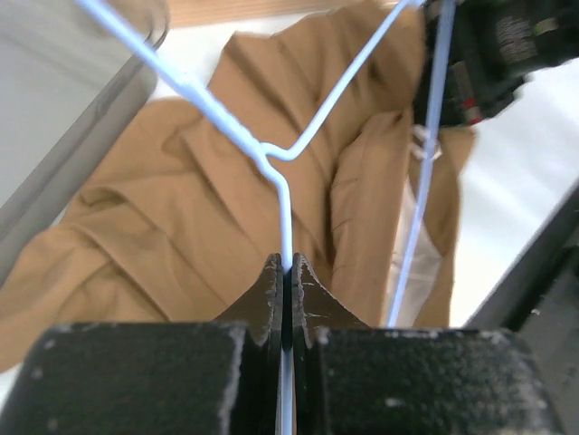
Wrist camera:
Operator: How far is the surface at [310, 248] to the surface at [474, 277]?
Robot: 18.0cm
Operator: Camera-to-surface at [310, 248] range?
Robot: 31.1cm
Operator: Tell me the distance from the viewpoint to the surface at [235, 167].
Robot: 32.9cm
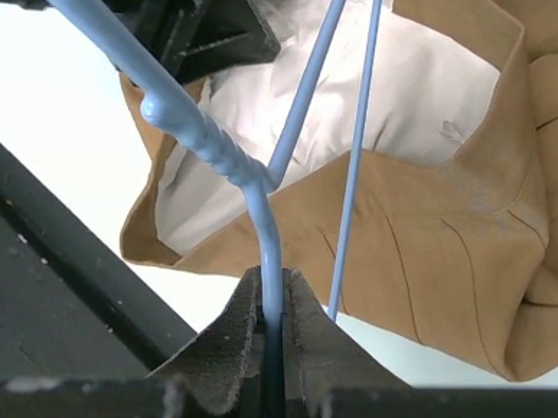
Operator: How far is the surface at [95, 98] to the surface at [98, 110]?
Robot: 1.0cm
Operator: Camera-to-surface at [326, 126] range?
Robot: 33.4cm
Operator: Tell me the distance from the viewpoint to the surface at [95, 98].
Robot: 43.4cm
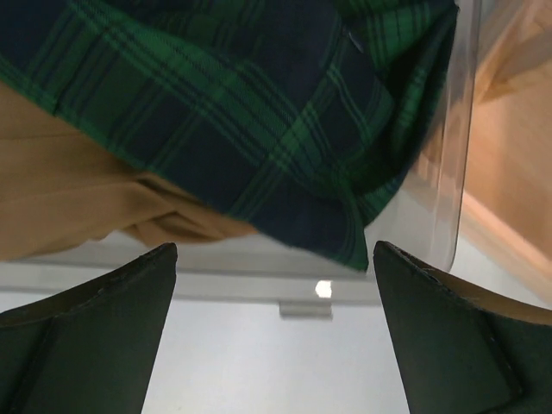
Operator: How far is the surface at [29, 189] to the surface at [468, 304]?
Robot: 23.6cm
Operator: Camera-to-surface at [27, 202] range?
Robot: 20.3cm
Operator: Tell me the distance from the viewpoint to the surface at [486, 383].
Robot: 7.0cm
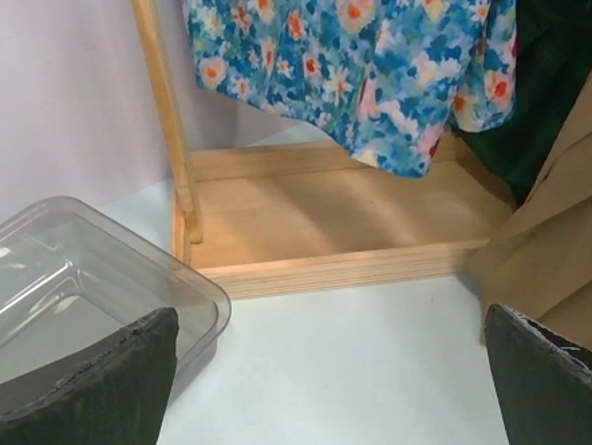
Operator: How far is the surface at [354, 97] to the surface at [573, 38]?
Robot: 28.7cm
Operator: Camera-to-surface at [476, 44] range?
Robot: 41.0cm
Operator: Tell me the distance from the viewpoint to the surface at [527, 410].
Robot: 11.2cm
